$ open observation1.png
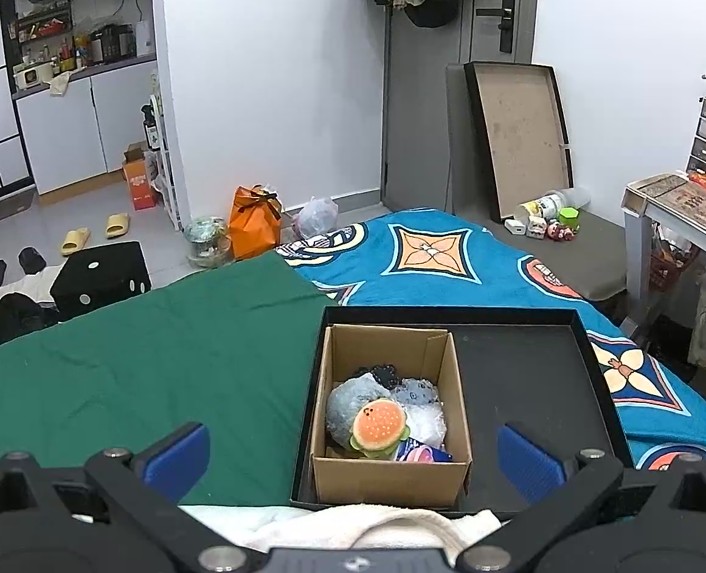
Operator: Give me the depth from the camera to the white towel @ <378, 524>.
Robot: 35.9 cm
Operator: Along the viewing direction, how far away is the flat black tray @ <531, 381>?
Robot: 59.8 cm
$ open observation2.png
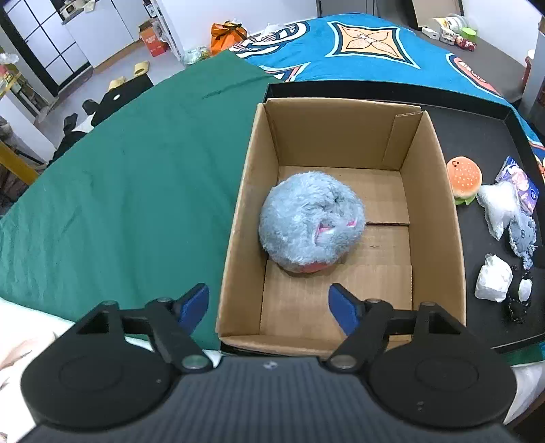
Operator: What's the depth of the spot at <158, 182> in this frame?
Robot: 33.7 cm
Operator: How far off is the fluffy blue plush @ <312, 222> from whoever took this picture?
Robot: 17.5 cm
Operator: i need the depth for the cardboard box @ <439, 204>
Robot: 16.1 cm
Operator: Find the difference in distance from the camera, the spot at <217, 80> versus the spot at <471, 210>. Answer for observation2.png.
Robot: 18.9 cm
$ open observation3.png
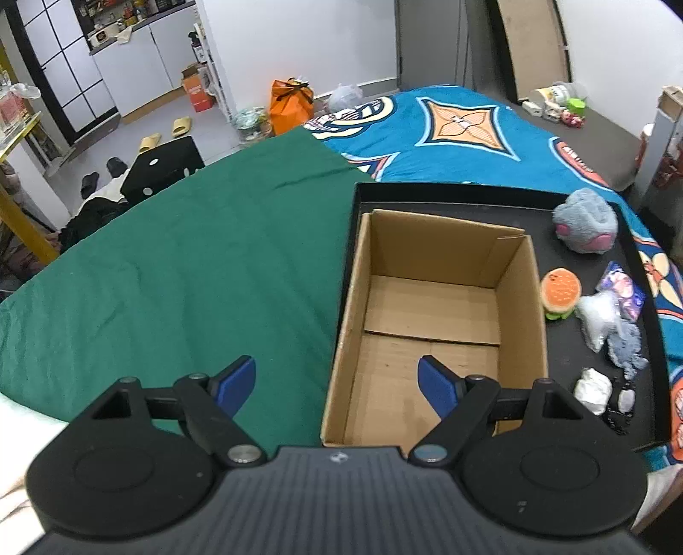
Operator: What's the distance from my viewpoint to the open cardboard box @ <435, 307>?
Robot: 31.3 cm
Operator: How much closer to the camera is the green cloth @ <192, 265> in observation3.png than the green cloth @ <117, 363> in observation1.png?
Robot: 23.4 cm
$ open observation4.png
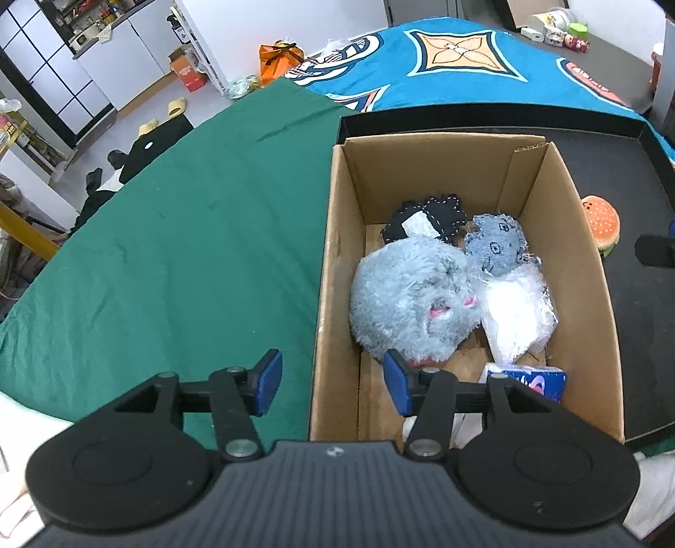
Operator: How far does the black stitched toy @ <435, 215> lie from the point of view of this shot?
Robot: 22.6 cm
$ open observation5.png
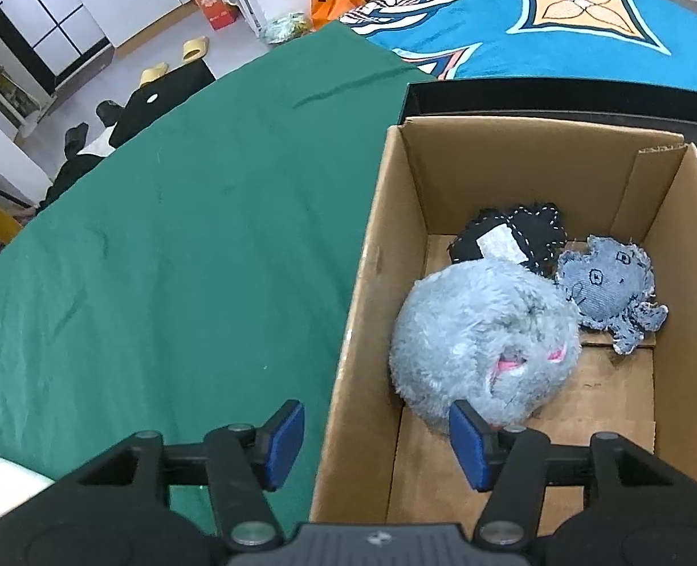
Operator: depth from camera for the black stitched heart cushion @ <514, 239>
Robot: 21.6 cm
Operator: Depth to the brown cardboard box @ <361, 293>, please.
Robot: 15.7 cm
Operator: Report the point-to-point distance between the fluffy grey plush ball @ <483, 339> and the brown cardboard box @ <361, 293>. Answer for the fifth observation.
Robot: 4.9 cm
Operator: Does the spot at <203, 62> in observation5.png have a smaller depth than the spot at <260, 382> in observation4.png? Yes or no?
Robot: No
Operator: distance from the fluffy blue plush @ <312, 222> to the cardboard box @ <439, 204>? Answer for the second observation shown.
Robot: 10.2 cm
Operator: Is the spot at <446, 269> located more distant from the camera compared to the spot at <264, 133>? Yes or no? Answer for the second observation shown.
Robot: No
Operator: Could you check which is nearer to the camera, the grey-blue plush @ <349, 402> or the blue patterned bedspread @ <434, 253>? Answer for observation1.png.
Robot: The grey-blue plush
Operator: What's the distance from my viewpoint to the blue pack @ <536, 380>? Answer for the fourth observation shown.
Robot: 13.9 cm
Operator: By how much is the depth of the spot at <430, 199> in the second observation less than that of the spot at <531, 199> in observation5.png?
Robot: 3.9 cm
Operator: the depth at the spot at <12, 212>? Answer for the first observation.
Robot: 229.4 cm
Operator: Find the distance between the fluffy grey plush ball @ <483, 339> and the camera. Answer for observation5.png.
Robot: 15.3 cm
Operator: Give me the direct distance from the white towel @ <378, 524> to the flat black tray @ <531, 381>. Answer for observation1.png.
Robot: 34.2 cm
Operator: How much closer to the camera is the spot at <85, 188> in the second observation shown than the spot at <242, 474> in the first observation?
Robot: 11.3 cm
